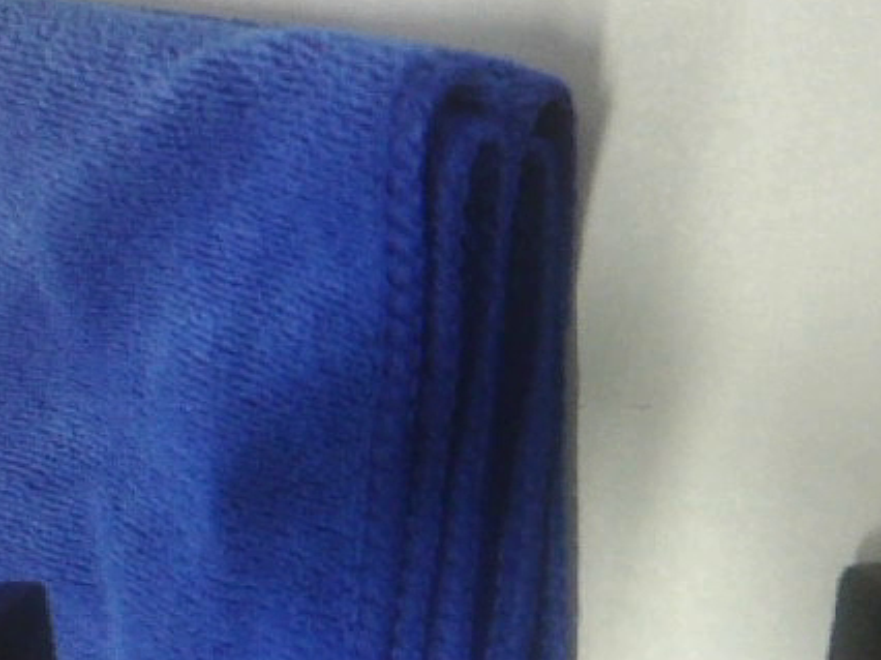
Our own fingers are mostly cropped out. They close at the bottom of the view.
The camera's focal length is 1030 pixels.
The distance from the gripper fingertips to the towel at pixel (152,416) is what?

5.6 cm

